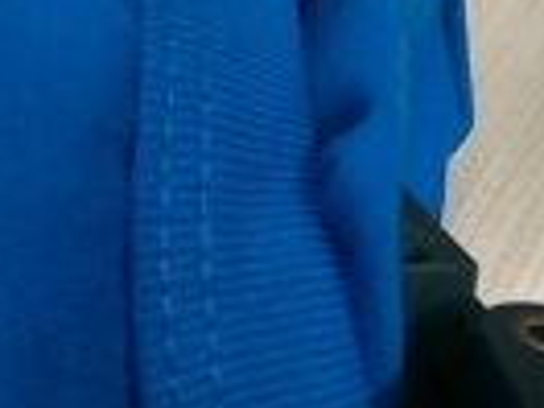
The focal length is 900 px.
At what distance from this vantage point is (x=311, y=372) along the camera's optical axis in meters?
0.071

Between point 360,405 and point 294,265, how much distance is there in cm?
1.2

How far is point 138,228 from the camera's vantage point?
0.069 metres

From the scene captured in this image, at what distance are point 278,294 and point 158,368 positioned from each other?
0.037 ft

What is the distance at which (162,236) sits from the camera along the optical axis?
69mm

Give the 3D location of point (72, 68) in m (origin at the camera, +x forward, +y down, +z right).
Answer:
(0.070, -0.011, -0.016)

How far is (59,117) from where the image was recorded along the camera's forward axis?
0.226 feet

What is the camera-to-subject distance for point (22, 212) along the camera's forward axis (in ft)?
0.220

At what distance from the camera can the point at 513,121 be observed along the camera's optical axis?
0.179 meters

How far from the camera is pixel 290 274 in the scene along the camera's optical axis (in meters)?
0.073

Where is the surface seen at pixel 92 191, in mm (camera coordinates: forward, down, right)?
(69, -1, -14)

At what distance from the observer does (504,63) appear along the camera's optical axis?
0.183 m

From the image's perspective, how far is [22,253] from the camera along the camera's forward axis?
0.067 m

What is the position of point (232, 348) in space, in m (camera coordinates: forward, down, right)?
(0.069, 0.011, -0.003)
